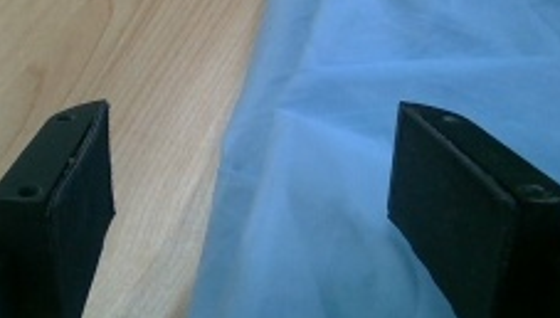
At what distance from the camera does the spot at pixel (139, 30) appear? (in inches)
around 7.5 inches
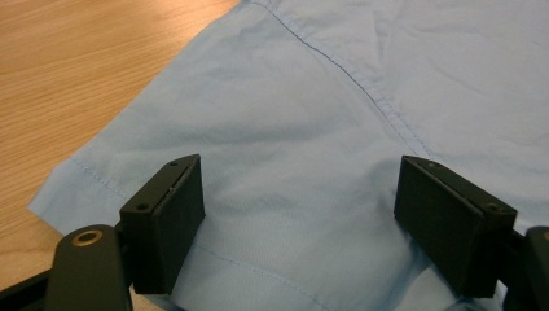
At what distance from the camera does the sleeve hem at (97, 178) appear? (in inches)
around 3.9 inches
